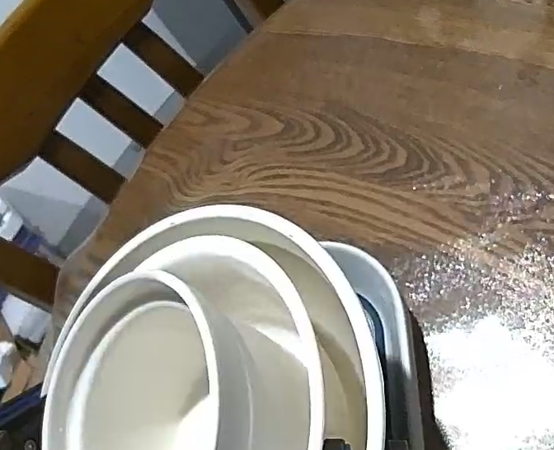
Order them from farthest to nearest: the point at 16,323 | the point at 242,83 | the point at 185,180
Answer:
the point at 16,323 > the point at 242,83 > the point at 185,180

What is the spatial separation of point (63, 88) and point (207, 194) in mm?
202

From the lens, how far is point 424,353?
0.18 metres

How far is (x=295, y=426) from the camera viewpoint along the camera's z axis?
120 millimetres

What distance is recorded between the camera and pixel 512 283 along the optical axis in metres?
0.18

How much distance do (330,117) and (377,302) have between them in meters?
0.14

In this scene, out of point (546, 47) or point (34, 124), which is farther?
point (34, 124)

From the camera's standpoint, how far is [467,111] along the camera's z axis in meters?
0.24

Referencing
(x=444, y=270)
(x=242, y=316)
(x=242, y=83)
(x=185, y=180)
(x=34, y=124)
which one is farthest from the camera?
(x=34, y=124)

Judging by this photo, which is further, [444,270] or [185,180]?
[185,180]

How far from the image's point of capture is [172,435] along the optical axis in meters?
0.17

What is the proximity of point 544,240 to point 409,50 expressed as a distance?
0.15 metres

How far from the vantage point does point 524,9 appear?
26.8 centimetres

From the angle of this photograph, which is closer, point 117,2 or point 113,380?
point 113,380

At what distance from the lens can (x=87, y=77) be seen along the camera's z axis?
1.361ft

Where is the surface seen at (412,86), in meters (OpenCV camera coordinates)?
(0.072, -0.079, 0.269)

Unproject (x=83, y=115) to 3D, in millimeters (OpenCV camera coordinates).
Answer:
(-659, -389, 1625)

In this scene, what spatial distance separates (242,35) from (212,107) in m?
1.21

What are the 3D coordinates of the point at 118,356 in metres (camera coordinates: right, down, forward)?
(-0.056, 0.043, 0.165)

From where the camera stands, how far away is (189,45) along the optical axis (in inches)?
69.78

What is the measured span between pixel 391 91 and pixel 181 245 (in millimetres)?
163

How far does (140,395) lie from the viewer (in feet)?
0.55

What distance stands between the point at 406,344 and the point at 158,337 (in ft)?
0.27
